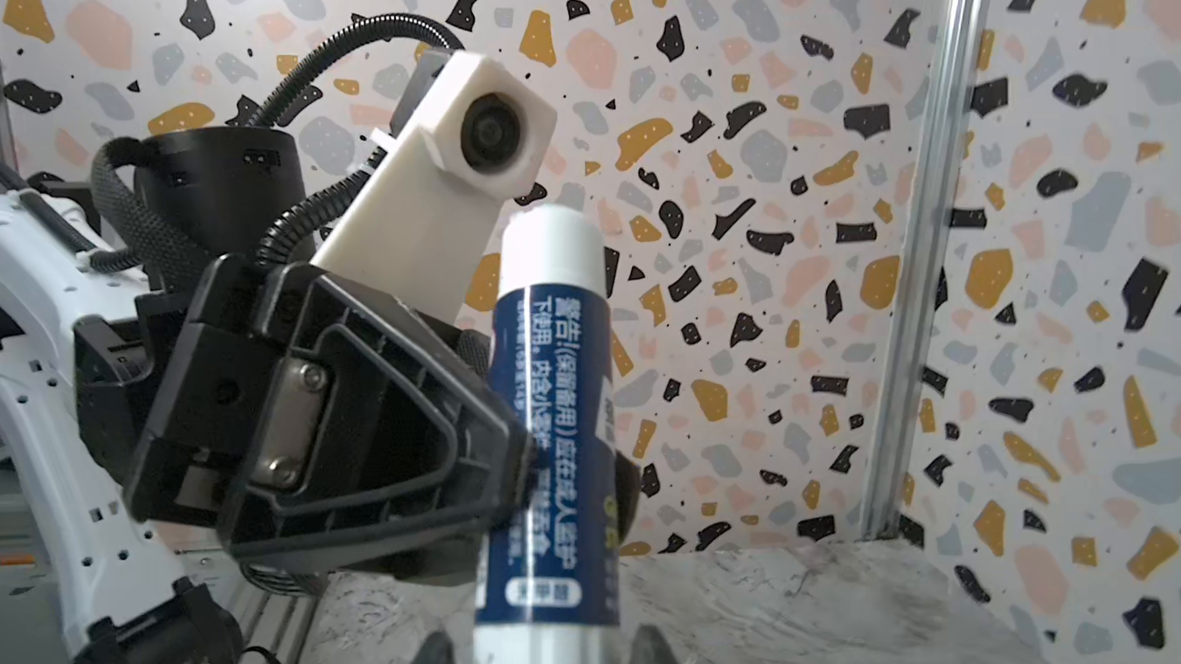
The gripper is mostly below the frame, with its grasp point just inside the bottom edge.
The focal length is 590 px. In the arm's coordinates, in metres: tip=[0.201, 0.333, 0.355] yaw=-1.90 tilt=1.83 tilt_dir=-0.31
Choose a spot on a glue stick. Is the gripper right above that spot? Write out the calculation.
Glue stick: pixel (548, 592)
Spot straight below the gripper: (537, 659)
Offset right in the image ≈ 0.001 m
Offset up in the image ≈ -0.001 m
Image right, in the arm's axes = (cos(yaw), sin(yaw)) = (cos(-1.90), sin(-1.90)) = (-0.323, -0.946)
Image up, in the arm's axes = (-sin(yaw), cos(yaw)) = (0.946, -0.323)
Move = offset right × image right + offset up × image up = 0.001 × (-0.323, -0.946) + (-0.001) × (0.946, -0.323) = (-0.001, -0.001) m
New position = tip + move = (0.201, 0.333) + (-0.001, -0.001) = (0.200, 0.332) m
Length of the move = √((-0.001)² + (-0.001)²) = 0.001 m
Lined up (within 0.02 m)? 0.001 < 0.02, so yes
